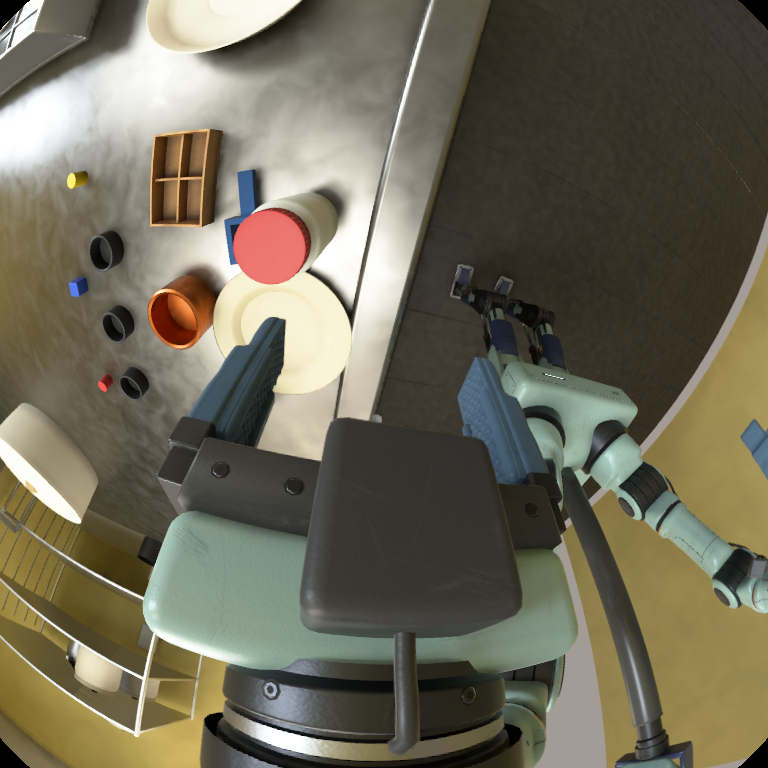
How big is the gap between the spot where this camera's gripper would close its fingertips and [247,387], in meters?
0.073

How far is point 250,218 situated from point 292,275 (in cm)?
6.3

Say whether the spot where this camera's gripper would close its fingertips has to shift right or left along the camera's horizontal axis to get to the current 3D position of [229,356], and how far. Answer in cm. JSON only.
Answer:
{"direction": "left", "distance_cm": 5.6}

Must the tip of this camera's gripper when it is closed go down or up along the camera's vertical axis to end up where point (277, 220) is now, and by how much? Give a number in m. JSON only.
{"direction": "up", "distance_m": 0.122}

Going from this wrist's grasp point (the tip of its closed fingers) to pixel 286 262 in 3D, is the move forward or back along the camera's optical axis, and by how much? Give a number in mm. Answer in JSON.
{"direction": "forward", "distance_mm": 89}

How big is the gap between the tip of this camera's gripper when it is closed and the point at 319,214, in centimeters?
20.0

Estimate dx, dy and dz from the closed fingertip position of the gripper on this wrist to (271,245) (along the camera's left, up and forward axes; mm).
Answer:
(92, 105, 79)

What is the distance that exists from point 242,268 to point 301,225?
0.215 feet

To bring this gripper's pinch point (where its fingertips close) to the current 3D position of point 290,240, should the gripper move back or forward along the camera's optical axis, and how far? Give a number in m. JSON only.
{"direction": "forward", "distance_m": 0.077}

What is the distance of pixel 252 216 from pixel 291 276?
0.210 ft

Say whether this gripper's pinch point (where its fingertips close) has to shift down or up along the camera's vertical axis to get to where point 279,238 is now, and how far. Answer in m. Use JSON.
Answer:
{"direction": "up", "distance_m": 0.109}

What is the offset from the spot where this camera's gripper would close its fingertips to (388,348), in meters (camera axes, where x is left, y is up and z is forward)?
(-0.010, 0.039, 0.297)

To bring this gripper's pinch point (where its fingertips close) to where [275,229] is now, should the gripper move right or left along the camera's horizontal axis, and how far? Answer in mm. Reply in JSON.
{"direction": "left", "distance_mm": 87}

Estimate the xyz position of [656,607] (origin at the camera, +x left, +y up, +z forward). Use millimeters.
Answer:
(-2234, -1832, 1402)

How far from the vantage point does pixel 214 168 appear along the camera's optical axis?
29.5 centimetres

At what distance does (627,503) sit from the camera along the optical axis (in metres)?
0.507

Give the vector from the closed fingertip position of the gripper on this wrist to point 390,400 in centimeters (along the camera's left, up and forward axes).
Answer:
(-3.9, -10.4, 158.8)

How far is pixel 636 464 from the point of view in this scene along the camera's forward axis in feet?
1.748

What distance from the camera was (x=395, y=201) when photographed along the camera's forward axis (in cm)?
32.9

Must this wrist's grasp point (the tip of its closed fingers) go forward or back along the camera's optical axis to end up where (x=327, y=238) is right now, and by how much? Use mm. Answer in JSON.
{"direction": "forward", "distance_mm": 142}
